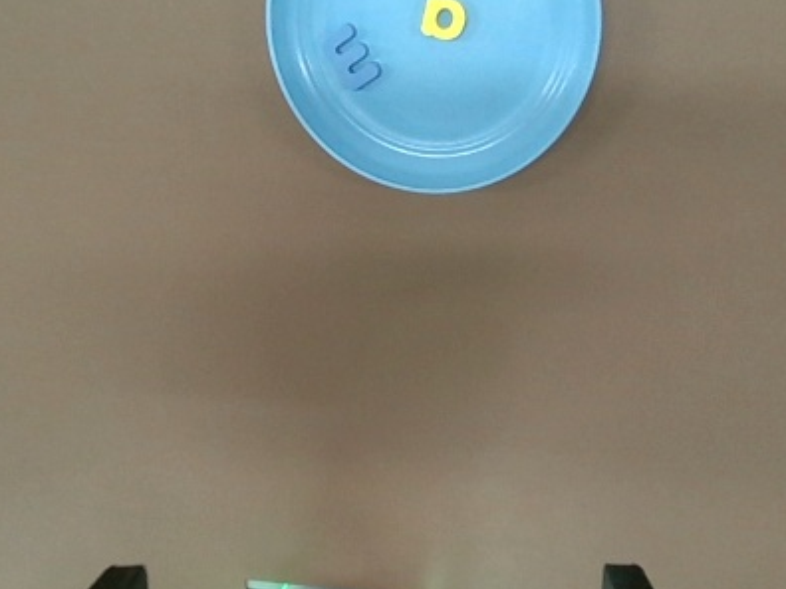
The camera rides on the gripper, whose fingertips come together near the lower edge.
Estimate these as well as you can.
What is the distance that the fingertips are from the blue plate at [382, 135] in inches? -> The blue plate at [382, 135] is 14.4 inches away.
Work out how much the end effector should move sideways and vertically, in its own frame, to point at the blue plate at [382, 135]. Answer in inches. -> It's 0.8 inches left and 5.2 inches up.
